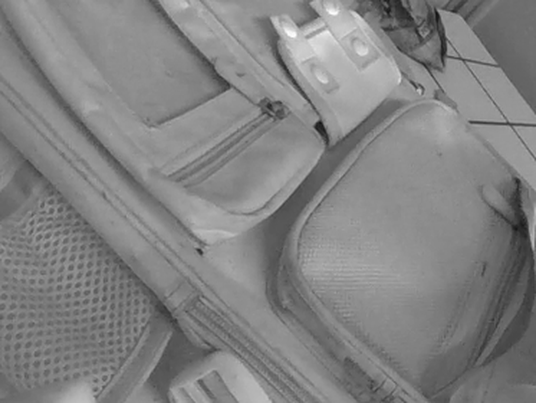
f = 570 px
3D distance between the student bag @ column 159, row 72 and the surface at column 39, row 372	14cm
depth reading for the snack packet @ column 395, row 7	56cm
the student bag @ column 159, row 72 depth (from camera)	27cm
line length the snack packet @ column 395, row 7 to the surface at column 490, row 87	18cm
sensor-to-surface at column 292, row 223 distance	26cm
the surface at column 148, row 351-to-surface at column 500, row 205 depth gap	13cm
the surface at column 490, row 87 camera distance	67cm
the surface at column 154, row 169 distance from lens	22cm
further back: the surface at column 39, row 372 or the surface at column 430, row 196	The surface at column 430, row 196
